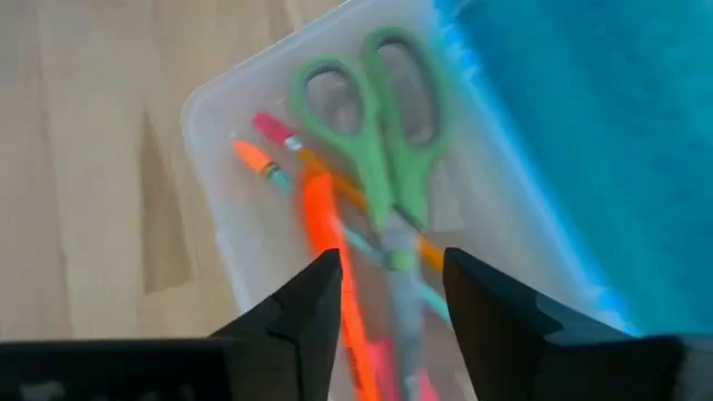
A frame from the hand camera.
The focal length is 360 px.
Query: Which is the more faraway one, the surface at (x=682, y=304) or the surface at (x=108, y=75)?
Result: The surface at (x=108, y=75).
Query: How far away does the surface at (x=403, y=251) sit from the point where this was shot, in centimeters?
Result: 17 centimetres.
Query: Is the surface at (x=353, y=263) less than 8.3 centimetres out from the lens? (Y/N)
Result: N.
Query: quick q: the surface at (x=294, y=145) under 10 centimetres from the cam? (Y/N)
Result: N.
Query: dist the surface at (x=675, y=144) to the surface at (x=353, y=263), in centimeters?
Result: 16 centimetres.
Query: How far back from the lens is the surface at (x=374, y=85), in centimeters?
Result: 18 centimetres.
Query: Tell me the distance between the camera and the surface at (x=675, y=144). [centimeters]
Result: 17 centimetres.
